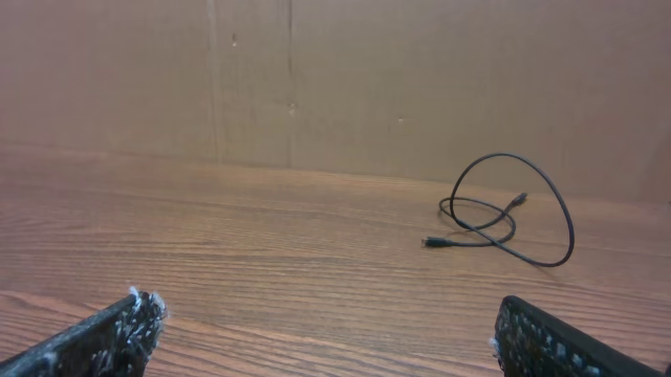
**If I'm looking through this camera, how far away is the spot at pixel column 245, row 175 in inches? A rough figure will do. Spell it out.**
twenty-four inches

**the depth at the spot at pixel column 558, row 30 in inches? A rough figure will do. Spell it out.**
twenty inches

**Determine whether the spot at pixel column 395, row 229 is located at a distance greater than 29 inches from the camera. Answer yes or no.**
no

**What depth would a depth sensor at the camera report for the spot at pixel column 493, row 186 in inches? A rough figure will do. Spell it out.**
twenty-four inches

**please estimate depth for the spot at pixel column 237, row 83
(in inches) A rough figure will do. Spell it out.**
twenty-four inches

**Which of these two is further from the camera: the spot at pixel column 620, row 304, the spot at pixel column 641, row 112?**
the spot at pixel column 641, row 112

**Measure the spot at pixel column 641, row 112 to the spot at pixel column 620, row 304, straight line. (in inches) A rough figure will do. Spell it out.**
thirteen inches

